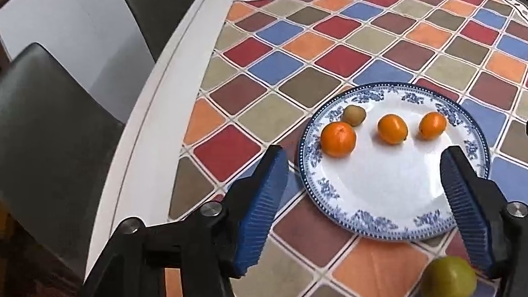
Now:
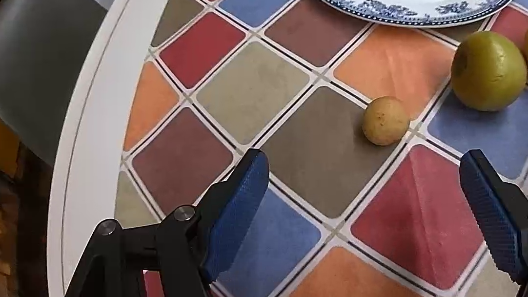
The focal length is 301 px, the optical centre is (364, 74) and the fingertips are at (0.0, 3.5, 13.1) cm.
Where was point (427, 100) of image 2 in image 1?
[402, 295]
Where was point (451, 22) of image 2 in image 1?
[425, 235]
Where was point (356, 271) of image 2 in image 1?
out of view
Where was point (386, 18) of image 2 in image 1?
[373, 233]
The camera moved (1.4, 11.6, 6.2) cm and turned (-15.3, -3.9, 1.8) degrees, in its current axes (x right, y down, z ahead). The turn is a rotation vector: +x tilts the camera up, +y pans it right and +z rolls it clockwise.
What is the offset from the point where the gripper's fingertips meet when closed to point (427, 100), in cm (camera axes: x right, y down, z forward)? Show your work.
In image 1: (402, 295)
Lens distortion: too large to triangulate
Depth: about 19.2 cm
Right of the camera = (x - centre x) * depth / focal length = (427 - 364) * 19.2 / 301 = 4.0 cm
Down from the camera = (y - centre y) * depth / focal length = (100 - 74) * 19.2 / 301 = 1.7 cm
From the fingertips = (right, down, depth) - fingertips = (4.0, 1.7, 19.2) - (0.0, 3.5, 13.1) = (4.0, -1.8, 6.1) cm
Would the fingertips close on that exact spot? no
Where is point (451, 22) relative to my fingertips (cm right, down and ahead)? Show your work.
In image 1: (425, 235)
Lens distortion: too large to triangulate
Depth: about 21.2 cm
Right of the camera: about 6.4 cm
Down from the camera: about -3.9 cm
From the fingertips = (right, down, depth) - fingertips = (6.4, -3.9, 21.2) - (0.0, 3.5, 13.1) = (6.4, -7.4, 8.1) cm
Would the fingertips close on that exact spot? no
